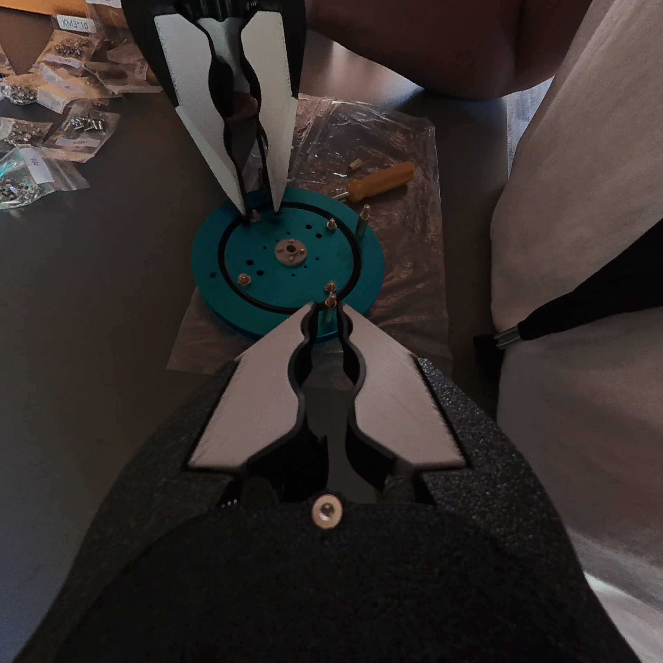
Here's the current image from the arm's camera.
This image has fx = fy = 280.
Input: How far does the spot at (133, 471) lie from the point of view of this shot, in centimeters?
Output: Somewhere near 6.2 cm.
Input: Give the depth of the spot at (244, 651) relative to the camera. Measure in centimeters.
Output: 3.7 cm, roughly.
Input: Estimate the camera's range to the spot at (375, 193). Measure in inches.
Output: The camera is 9.5 in from the spot at (375, 193).
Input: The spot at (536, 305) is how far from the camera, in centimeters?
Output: Around 16.6 cm.
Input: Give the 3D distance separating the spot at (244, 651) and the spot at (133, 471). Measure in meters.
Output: Just about 0.042 m.
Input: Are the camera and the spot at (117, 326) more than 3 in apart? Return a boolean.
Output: True
